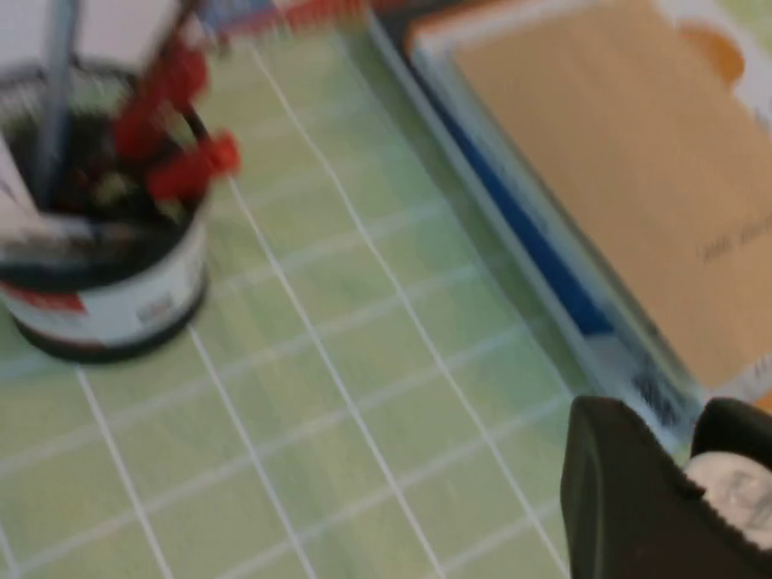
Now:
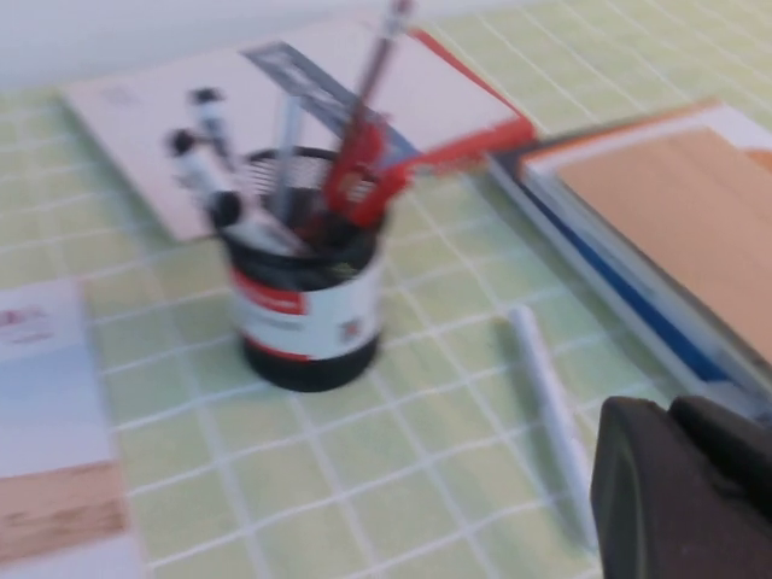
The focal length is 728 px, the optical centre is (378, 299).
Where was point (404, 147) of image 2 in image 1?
out of view
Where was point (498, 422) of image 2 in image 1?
[348, 388]
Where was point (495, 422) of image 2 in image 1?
[344, 389]
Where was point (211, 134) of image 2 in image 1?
out of view
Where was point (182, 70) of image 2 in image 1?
out of view
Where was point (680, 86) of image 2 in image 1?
out of view
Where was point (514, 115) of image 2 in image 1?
out of view
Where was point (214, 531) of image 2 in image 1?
out of view
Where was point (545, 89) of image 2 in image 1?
out of view
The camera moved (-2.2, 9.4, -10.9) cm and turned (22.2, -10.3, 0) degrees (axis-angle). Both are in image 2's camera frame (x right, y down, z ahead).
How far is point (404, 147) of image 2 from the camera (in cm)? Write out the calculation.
Same point in image 1: out of view, so can't triangulate
Depth by eye ≈ 54.4 cm
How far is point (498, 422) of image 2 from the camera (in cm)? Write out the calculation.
Same point in image 1: (348, 388)
Lens distortion: small
Without the rotation = (348, 388) rotated by (-22.2, 10.3, 0) degrees = (486, 709)
Parallax in y = 709 - 422 = 287 px
Pixels from centre = 709 - 299 = 410 px
Depth = (focal length · move down - pixels from centre · move ahead) / parallax = (728 · 9.4 - 410 · (-10.9)) / 287 = (6843.2 - (-4469)) / 287 = 11312.2 / 287 = 39.4 cm
